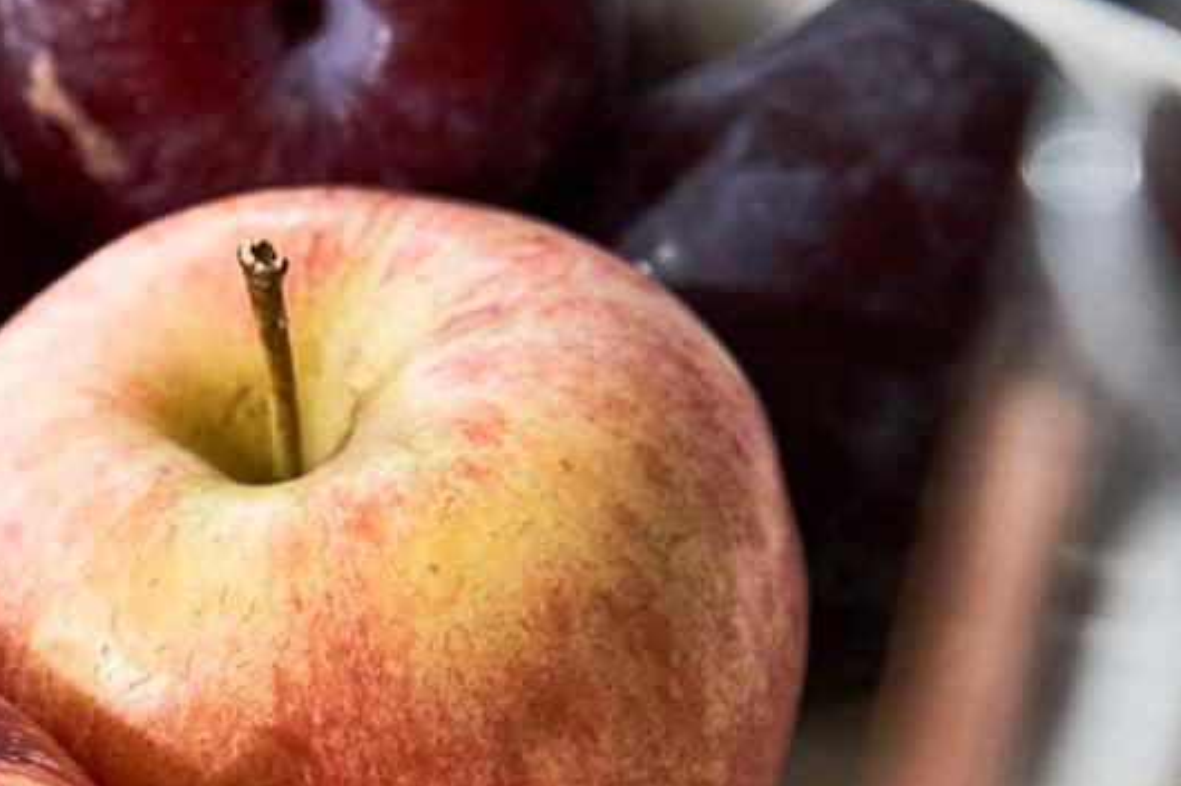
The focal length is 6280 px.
- How long is the dark purple plum at [836, 255] please? I need it in centimetres. Reply in plain English.
- A ruler laid along the dark purple plum at [836, 255] would read about 6.0 centimeters.
- Quick one: depth of the apple stem at [275, 356]? I need it in centimetres. Reply in plain English.
- The image puts the apple stem at [275, 356] at a depth of 50.8 centimeters.
